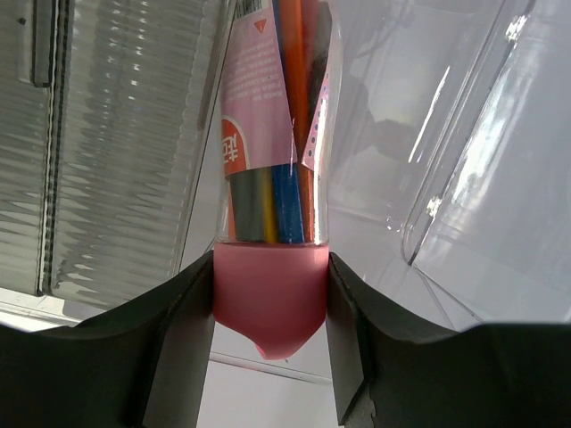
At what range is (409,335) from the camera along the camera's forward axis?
64 mm

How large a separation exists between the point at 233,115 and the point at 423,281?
0.939ft

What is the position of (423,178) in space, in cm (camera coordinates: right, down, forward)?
(11.6, -3.4, 29.4)

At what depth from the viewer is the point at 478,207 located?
0.313m

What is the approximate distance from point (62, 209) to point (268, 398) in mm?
463

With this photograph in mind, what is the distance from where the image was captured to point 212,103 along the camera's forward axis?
0.380ft

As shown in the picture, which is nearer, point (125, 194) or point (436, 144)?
point (125, 194)

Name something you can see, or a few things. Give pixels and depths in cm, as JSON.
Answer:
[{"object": "stubby pink-capped cylinder", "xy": [268, 178], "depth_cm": 11.3}]

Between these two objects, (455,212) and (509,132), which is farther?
(455,212)

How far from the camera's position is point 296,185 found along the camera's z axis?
0.375 ft

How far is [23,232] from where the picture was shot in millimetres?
130

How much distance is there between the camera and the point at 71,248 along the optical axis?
0.132m

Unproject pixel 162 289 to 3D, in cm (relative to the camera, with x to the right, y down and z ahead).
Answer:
(-3.5, 2.0, 9.9)

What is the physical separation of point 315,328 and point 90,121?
0.103m

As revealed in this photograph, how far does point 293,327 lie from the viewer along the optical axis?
115 mm

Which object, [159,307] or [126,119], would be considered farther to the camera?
[126,119]

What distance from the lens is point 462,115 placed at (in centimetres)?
27.0

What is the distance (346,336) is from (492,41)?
0.837 ft
